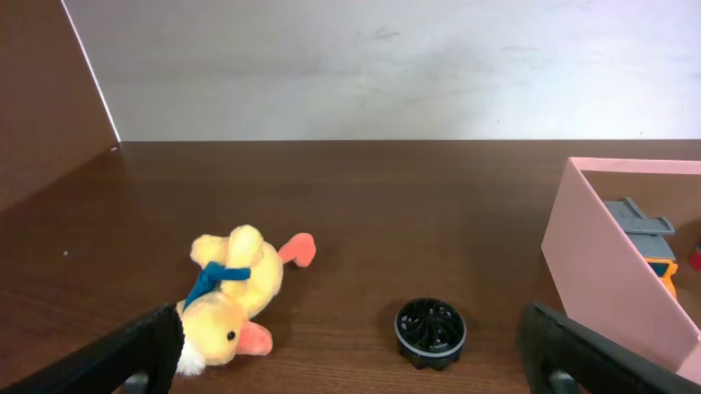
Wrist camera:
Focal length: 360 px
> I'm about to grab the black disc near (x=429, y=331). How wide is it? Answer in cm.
Approx. 5.1 cm.
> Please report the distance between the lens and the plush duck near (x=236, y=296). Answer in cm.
Approx. 26.8 cm.
